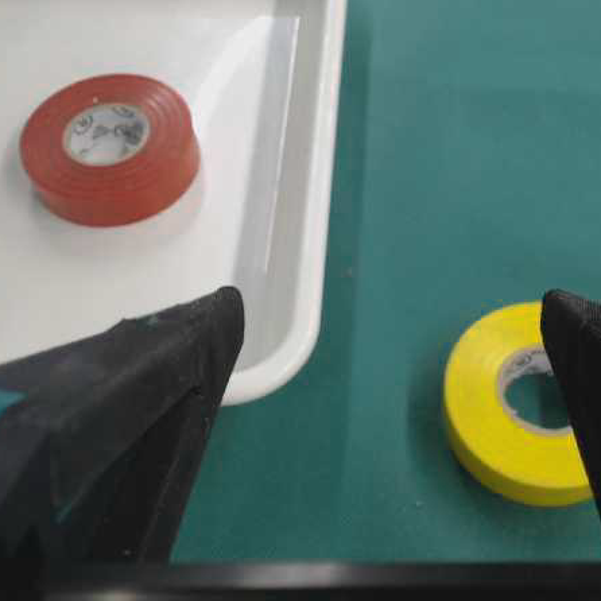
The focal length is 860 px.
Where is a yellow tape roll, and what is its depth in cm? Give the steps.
Pixel: (527, 462)
Endpoints: (480, 320), (530, 503)
Size in pixels = sqrt((530 - 480)^2 + (503 - 320)^2) = 190 px
True size ≈ 6.9 cm
Distance = focal length * true size / size in pixels = 860 * 6.9 / 190 = 31.2 cm
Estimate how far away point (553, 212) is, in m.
0.38
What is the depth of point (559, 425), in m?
0.33
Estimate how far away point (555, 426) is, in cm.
32.4
